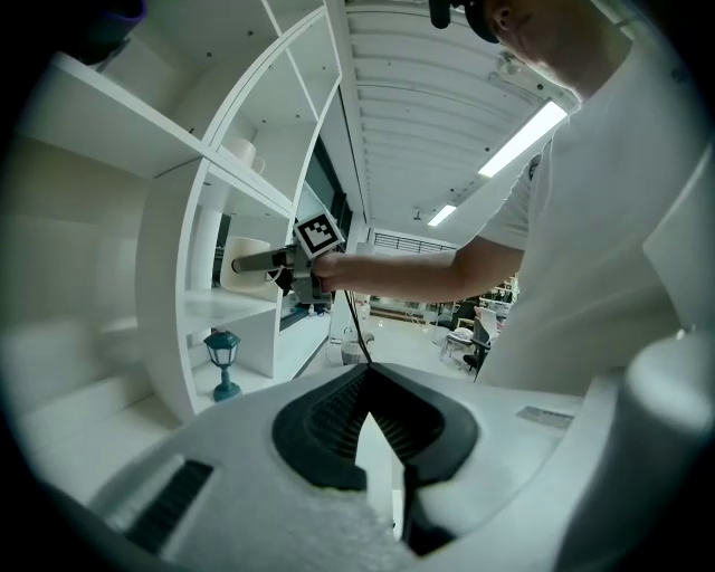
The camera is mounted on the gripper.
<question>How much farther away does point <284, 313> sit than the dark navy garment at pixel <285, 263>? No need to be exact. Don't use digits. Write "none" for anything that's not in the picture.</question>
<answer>none</answer>
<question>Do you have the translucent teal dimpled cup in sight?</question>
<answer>No.</answer>
